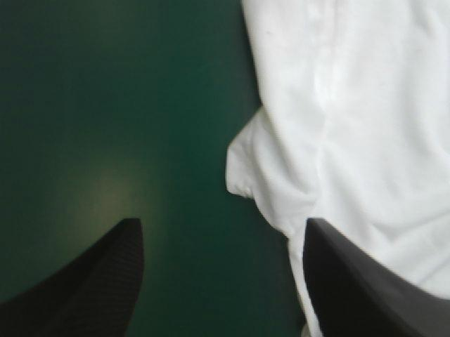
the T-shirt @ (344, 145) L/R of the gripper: Right.
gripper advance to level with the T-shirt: 14.4 cm.
